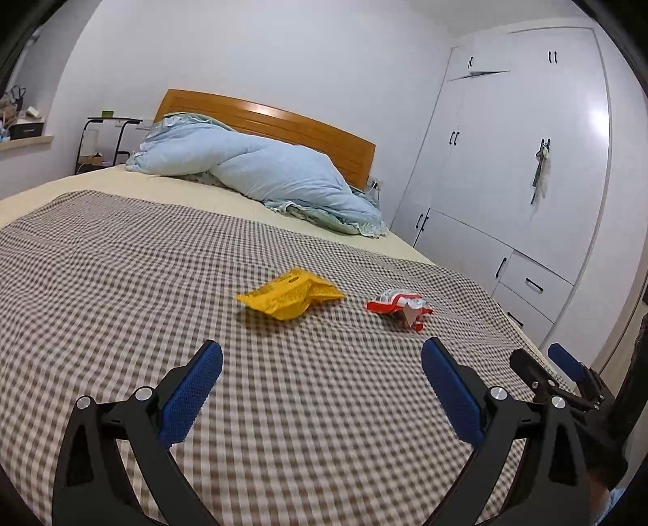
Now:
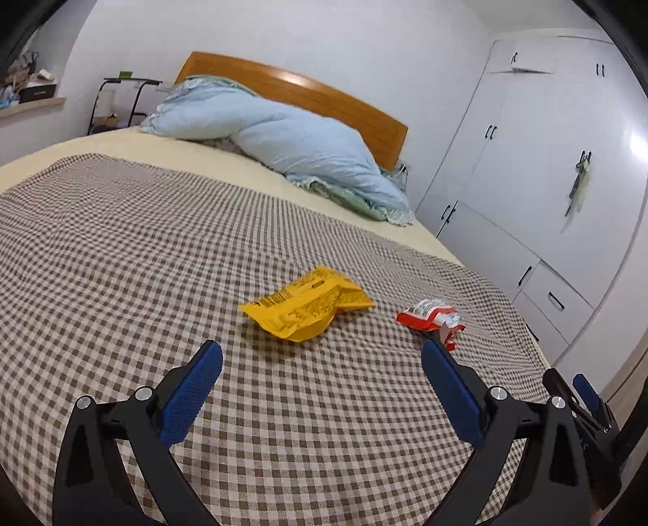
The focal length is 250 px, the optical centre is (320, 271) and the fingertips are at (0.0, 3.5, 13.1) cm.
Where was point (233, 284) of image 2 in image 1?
[227, 286]
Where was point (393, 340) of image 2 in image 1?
[364, 323]
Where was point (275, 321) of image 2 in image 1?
[261, 304]
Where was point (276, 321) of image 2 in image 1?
[263, 304]
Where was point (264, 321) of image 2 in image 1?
[253, 304]
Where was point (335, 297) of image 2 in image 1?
[308, 287]
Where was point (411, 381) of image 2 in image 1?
[382, 353]
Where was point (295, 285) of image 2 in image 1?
[275, 281]
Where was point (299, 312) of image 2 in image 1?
[280, 298]
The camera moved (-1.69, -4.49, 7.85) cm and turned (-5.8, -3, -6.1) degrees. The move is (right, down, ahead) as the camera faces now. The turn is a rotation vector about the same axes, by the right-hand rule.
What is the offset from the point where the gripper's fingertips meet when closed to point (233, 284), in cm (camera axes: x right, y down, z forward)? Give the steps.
In image 1: (227, 286)
Lens distortion: small
Corrected for the turn = (227, 286) rotated by (5.8, 3, 6.1) degrees = (242, 252)
Disparity in y = 252 - 284 = -32 px
Pixels from centre = 252 - 271 = -19 px
Depth = (focal length × move down - pixels from centre × move ahead) / disparity = (250 × (-4.49) - (-19) × 7.85) / (-32) = (-1122.5 - (-149.15)) / (-32) = -973.35 / (-32) = 30.4 cm
Right of the camera ≈ -11.0 cm
Down from the camera ≈ 1.6 cm
From the fingertips = (right, down, depth) - fingertips = (-11.0, 1.6, 30.4) - (0.0, 3.5, 13.1) = (-11.0, -1.9, 17.3) cm
Would the fingertips close on that exact spot? no
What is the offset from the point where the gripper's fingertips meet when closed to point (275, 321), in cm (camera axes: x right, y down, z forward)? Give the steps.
In image 1: (261, 304)
Lens distortion: small
Corrected for the turn = (261, 304) rotated by (5.8, 3, 6.1) degrees = (273, 273)
Disparity in y = 273 - 321 = -48 px
Pixels from centre = 273 - 271 = 2 px
Depth = (focal length × move down - pixels from centre × move ahead) / disparity = (250 × (-4.49) - 2 × 7.85) / (-48) = (-1122.5 - 15.7) / (-48) = -1138.2 / (-48) = 23.7 cm
Right of the camera ≈ -4.4 cm
Down from the camera ≈ 4.9 cm
From the fingertips = (right, down, depth) - fingertips = (-4.4, 4.9, 23.7) - (0.0, 3.5, 13.1) = (-4.4, 1.4, 10.6) cm
Would the fingertips close on that exact spot? no
